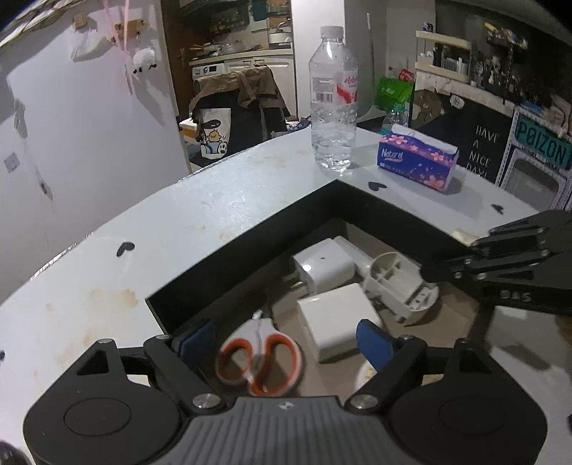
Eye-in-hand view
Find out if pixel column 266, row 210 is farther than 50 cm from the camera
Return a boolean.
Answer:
False
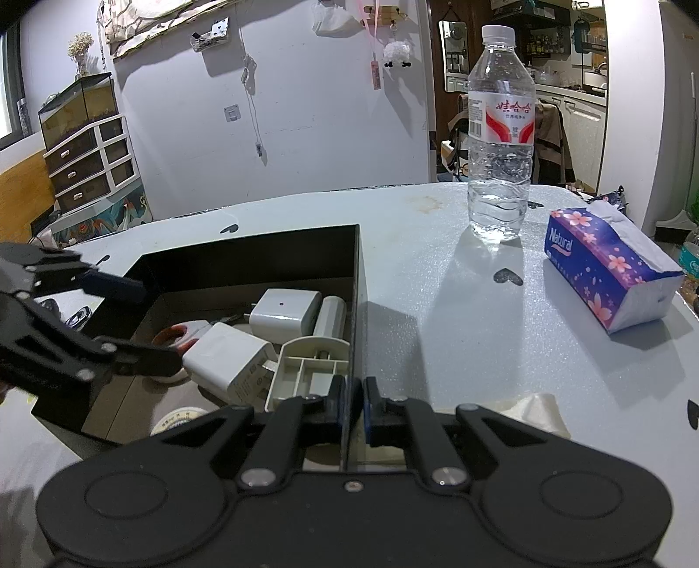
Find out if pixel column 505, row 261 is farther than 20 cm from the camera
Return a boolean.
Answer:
True
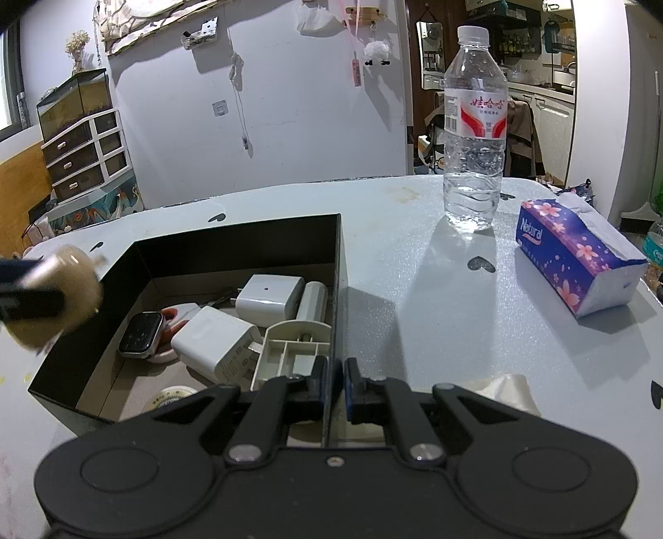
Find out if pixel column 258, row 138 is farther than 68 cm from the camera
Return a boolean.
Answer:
True
